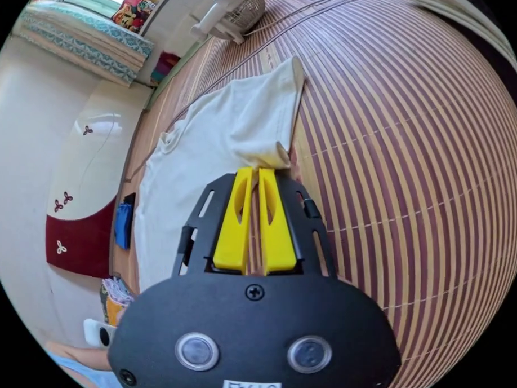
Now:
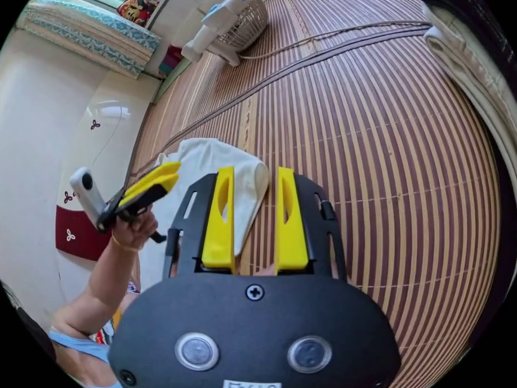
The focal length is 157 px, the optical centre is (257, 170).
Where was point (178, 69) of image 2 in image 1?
[172, 73]
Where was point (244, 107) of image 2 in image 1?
[261, 55]
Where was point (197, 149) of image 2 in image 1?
[213, 99]
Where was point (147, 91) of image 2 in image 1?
[140, 99]
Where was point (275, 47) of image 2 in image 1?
[279, 18]
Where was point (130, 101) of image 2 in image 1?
[123, 109]
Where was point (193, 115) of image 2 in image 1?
[200, 88]
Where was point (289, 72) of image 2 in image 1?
[299, 23]
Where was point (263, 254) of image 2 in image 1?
[325, 133]
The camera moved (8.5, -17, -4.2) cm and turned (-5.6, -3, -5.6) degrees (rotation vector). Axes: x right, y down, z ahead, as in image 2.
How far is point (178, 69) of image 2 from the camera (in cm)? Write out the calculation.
Match in image 1: (172, 73)
Lens distortion: too large to triangulate
Depth ≈ 122.2 cm
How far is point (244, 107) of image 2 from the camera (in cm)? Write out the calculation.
Match in image 1: (261, 55)
Lens distortion: too large to triangulate
Depth ≈ 34.0 cm
